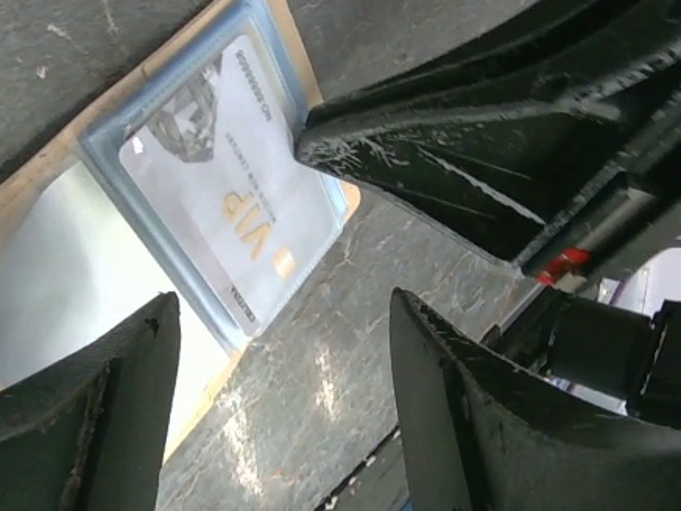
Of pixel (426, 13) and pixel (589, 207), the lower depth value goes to pixel (589, 207).
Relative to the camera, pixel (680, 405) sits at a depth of 38 cm.
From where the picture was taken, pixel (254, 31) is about 18 cm away.
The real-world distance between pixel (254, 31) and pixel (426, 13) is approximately 11 cm.
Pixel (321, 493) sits 29 cm from the camera.
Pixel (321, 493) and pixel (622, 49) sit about 23 cm from each other.
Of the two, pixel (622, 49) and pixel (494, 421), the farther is pixel (622, 49).
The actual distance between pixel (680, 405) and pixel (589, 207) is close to 26 cm.
